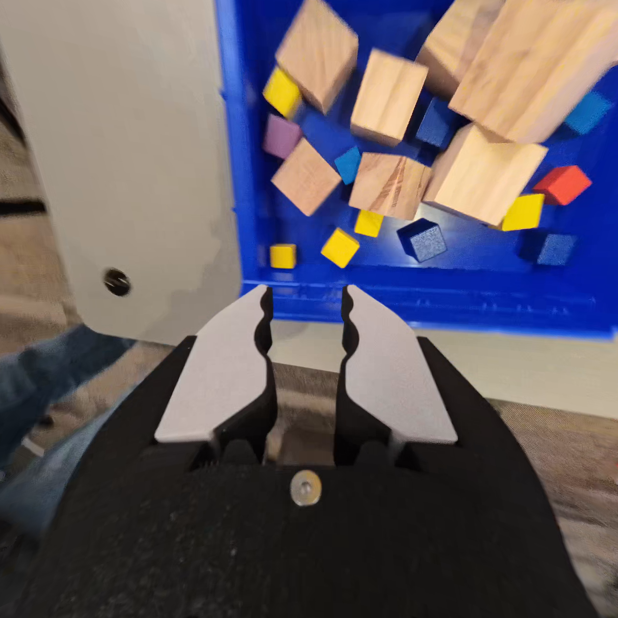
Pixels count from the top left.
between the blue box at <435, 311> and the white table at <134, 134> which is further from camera the white table
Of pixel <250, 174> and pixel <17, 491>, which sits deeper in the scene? pixel <17, 491>
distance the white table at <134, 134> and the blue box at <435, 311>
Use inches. 12.0 inches
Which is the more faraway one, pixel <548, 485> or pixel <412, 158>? pixel <548, 485>
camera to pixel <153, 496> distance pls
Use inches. 1.9 inches
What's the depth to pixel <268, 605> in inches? 1.5 inches
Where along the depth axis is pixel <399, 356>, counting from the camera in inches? 3.3 inches
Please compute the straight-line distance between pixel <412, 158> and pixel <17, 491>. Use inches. 28.1 inches
